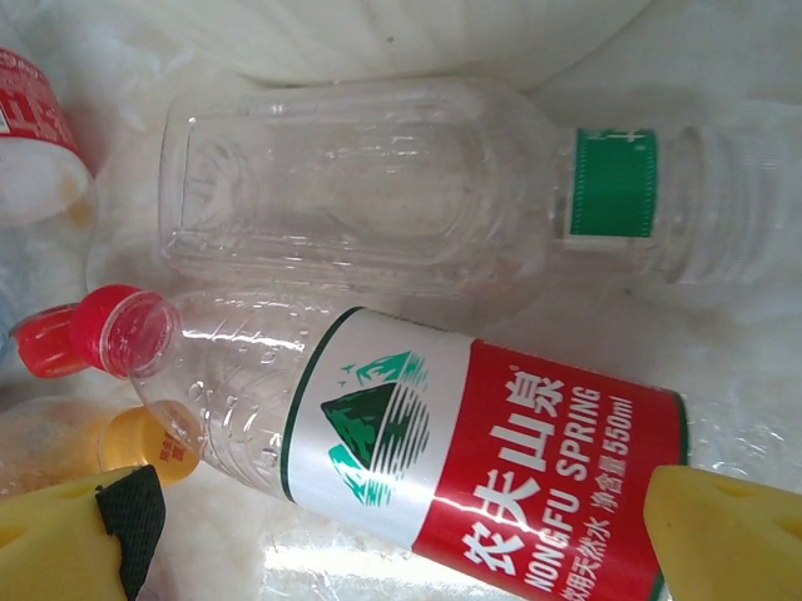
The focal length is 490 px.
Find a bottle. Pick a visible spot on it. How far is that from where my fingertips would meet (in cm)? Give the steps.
Where the fingertips would meet: at (404, 491), depth: about 9.3 cm
Bottle: at (499, 462), depth: about 11.0 cm
Ahead = object depth - fingertip depth = 11.0 - 9.3 = 1.7 cm
Right of the fingertips: about 2.1 cm
Down from the fingertips: about 0.0 cm
Straight-line distance = sqrt(ahead^2 + right^2 + down^2) = sqrt(1.7^2 + 2.1^2 + 0.0^2) = 2.7 cm
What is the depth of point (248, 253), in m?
0.171
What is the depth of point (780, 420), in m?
0.146
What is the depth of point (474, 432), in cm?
11.2
